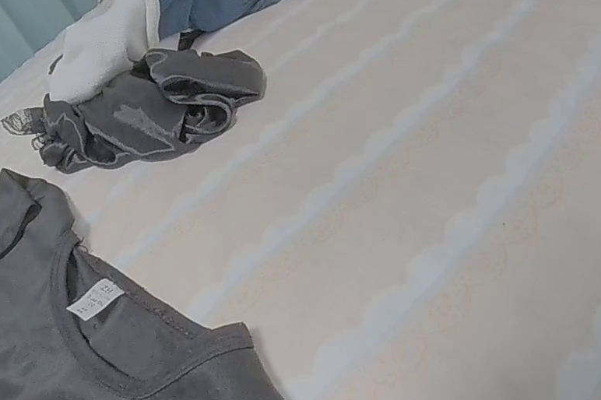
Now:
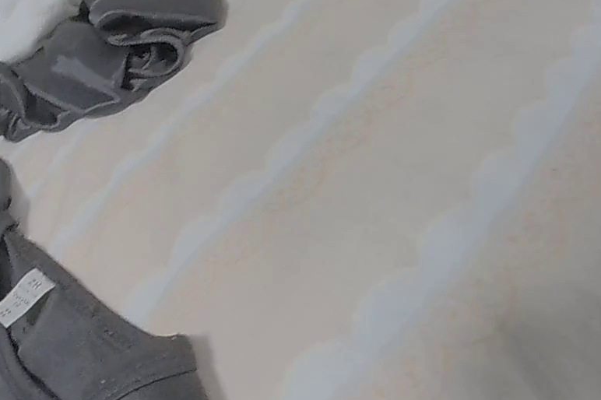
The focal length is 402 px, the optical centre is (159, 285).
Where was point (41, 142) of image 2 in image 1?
[96, 176]
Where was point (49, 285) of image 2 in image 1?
[119, 291]
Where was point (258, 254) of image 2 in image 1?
[294, 274]
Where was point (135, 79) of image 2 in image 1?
[190, 134]
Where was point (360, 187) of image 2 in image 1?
[369, 231]
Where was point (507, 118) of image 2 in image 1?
[475, 187]
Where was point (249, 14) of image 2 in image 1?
[284, 89]
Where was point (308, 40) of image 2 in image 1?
[332, 118]
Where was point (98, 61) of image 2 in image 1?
[160, 114]
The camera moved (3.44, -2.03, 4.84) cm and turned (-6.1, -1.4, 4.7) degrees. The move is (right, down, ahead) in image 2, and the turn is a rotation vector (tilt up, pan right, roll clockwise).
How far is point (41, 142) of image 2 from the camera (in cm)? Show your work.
Match in image 1: (96, 176)
Lens distortion: too large to triangulate
Depth by eye ≈ 30.1 cm
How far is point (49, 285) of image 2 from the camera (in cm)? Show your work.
Match in image 1: (119, 291)
Lens distortion: small
Without the rotation = (119, 291) rotated by (6.1, 1.4, -4.7) degrees = (128, 251)
Disparity in x = 128 - 49 = 79 px
Pixels from centre = 128 - 159 = -31 px
Depth = (focal length * move right - pixels from centre * move ahead) / disparity = (402 * 3.44 - (-31) * 4.84) / 79 = (1382.88 - (-150.04)) / 79 = 1532.92 / 79 = 19.4 cm
